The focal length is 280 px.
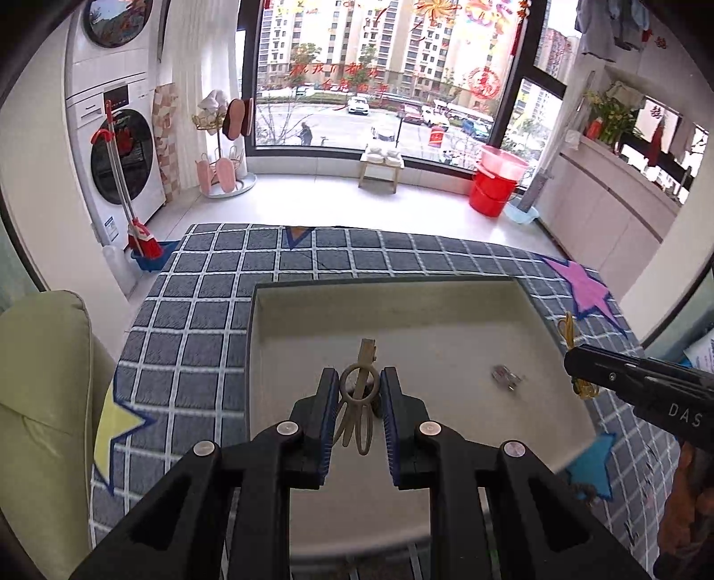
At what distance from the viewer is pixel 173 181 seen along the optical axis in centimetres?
131.2

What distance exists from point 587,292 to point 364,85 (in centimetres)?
175.9

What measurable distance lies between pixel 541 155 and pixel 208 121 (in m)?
2.30

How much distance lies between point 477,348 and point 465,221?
156.0 cm

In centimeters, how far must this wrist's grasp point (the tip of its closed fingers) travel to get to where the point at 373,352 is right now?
1.6

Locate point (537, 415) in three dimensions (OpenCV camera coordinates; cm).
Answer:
(16.9, 10.5, 20.8)

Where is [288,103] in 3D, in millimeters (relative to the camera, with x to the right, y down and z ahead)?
(-469, -1332, 1422)

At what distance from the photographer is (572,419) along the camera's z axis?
19.8cm

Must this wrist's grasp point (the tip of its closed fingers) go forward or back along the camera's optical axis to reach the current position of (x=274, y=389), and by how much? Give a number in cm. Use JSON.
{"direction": "forward", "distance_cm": 7.0}

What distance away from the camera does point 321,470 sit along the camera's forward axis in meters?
0.07

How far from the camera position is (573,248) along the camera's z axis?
1436mm

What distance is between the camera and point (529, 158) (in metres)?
1.65

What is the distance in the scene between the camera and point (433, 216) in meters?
1.57

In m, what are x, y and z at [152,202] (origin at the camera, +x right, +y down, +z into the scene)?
(-1.196, -0.590, 1.173)

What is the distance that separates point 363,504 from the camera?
0.15m

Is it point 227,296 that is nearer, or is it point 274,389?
point 274,389

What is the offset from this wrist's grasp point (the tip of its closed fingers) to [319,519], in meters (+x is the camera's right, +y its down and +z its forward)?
(-0.026, 0.106, 0.009)

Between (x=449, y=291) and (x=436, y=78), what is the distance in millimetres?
1848

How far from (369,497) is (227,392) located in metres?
0.13

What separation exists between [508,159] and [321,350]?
1902 mm

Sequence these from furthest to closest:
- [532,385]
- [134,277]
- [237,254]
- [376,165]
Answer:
[376,165] → [134,277] → [237,254] → [532,385]

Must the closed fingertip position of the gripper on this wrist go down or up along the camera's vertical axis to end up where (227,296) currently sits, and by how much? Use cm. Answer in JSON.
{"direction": "up", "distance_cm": 4.4}

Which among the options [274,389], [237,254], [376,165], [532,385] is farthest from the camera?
[376,165]

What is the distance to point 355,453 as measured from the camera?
0.17m

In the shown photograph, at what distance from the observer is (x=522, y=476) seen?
5.3cm

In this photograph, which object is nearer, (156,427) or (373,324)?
(156,427)

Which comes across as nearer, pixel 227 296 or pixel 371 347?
pixel 371 347
